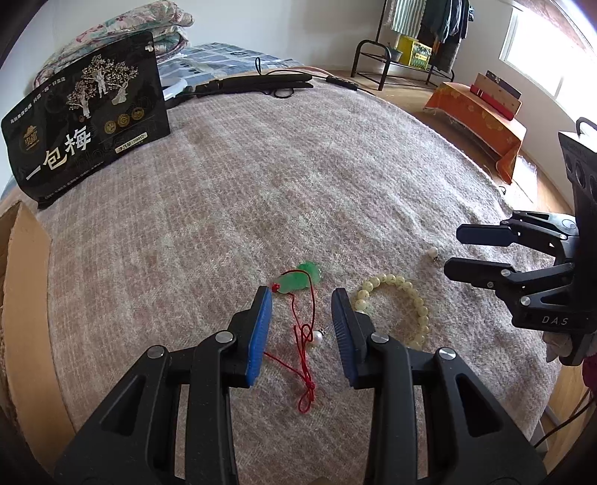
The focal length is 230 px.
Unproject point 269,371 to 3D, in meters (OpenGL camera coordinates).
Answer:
(-0.017, -0.077, -0.114)

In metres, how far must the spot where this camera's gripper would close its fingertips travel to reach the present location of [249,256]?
0.047

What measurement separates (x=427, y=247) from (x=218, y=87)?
394 millimetres

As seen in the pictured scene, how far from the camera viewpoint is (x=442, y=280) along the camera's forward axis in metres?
0.161

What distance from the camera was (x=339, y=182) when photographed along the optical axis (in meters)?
0.212

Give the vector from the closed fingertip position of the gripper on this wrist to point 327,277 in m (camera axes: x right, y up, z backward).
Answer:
(0.019, 0.006, -0.023)

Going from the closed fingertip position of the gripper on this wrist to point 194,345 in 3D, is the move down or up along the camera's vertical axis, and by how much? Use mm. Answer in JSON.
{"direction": "down", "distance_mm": 31}

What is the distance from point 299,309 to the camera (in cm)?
13.8

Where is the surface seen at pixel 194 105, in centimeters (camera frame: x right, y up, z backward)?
(-16.8, 20.9, -29.9)

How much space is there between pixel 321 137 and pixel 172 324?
0.799ft

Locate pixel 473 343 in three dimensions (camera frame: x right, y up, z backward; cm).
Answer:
(13.8, -8.6, -12.9)

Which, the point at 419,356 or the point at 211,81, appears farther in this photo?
the point at 211,81

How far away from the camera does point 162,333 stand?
0.381 ft

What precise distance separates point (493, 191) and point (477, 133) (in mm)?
1315

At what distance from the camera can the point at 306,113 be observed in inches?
11.74

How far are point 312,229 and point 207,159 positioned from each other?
134 mm

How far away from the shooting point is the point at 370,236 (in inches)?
6.95

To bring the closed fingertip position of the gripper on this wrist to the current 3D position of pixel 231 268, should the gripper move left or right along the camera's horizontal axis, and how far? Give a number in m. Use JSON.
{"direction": "left", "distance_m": 0.045}

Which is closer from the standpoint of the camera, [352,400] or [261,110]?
[352,400]

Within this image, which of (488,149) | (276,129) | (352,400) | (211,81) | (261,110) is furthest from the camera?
(488,149)

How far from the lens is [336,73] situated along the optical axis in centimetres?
158.4

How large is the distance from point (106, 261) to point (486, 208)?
1.365 feet

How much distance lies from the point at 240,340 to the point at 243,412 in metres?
0.064

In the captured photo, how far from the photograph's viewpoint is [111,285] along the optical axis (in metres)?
0.127

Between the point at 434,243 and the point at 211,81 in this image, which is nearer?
the point at 434,243

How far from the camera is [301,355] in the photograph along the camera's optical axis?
11.8 centimetres

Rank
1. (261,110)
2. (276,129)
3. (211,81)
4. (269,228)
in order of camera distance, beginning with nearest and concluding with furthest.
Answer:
(269,228)
(276,129)
(261,110)
(211,81)
